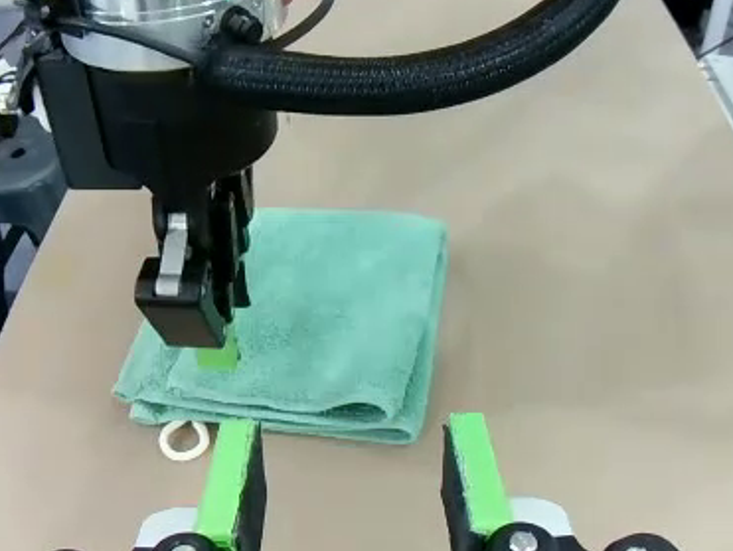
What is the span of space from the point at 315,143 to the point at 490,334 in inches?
9.51

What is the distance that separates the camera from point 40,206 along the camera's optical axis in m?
1.330

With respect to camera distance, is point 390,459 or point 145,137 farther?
point 390,459

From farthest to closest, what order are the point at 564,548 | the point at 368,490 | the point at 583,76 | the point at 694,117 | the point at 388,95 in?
1. the point at 583,76
2. the point at 694,117
3. the point at 368,490
4. the point at 388,95
5. the point at 564,548

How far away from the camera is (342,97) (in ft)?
0.660

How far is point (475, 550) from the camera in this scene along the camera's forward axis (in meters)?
0.109

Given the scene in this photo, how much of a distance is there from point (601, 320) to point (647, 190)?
14.8 cm

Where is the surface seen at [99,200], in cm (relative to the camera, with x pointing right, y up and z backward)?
(-22.2, 6.2, -56.7)

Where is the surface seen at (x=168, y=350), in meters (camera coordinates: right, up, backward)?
(-0.130, -0.050, -0.459)

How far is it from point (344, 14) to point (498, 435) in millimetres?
527

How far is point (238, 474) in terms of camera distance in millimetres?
120

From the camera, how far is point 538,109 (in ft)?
2.056

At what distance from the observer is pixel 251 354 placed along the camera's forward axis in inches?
17.92

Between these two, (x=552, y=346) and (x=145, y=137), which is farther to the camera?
(x=552, y=346)

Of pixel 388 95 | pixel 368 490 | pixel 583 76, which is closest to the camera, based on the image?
pixel 388 95

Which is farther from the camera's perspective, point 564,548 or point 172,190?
point 172,190

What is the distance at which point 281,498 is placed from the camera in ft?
1.277

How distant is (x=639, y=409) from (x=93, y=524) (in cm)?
33.5

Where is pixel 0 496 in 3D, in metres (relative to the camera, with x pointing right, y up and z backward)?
(-0.224, -0.137, -0.389)

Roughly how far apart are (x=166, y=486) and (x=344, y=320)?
158mm

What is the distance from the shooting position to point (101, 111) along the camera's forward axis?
0.824 ft

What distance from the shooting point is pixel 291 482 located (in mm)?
397

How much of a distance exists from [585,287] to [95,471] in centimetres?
34.5
